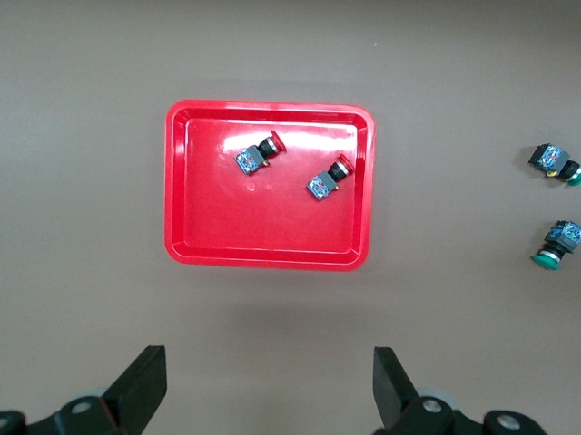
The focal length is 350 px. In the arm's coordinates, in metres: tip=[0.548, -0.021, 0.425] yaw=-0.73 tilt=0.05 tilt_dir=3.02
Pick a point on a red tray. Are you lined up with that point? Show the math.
Red tray: pixel (272, 227)
Going straight down, the gripper lands at: (297, 228)
Error right in the image ≈ -0.042 m
Error up in the image ≈ 0.004 m
Image right, in the arm's axes = (cos(yaw), sin(yaw)) = (cos(-0.73), sin(-0.73)) = (0.745, -0.667)
Image up, in the arm's axes = (-sin(yaw), cos(yaw)) = (0.667, 0.745)
Move = error right × image right + error up × image up = -0.042 × (0.745, -0.667) + 0.004 × (0.667, 0.745) = (-0.029, 0.031) m
New position = tip + move = (0.548, -0.021) + (-0.029, 0.031) = (0.519, 0.010) m
Distance to move = √((-0.029)² + 0.031²) = 0.042 m
Lined up (within 0.02 m)? 0.042 ≥ 0.02, so no
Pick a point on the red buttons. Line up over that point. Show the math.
Red buttons: pixel (259, 153)
Going straight down, the gripper lands at: (297, 228)
Error right in the image ≈ -0.056 m
Error up in the image ≈ 0.124 m
Image right, in the arm's axes = (cos(yaw), sin(yaw)) = (cos(-0.73), sin(-0.73)) = (0.745, -0.667)
Image up, in the arm's axes = (-sin(yaw), cos(yaw)) = (0.667, 0.745)
Move = error right × image right + error up × image up = -0.056 × (0.745, -0.667) + 0.124 × (0.667, 0.745) = (0.041, 0.130) m
New position = tip + move = (0.548, -0.021) + (0.041, 0.130) = (0.589, 0.109) m
Distance to move = √(0.041² + 0.130²) = 0.136 m
Lined up before moving (within 0.02 m)? 0.136 ≥ 0.02, so no
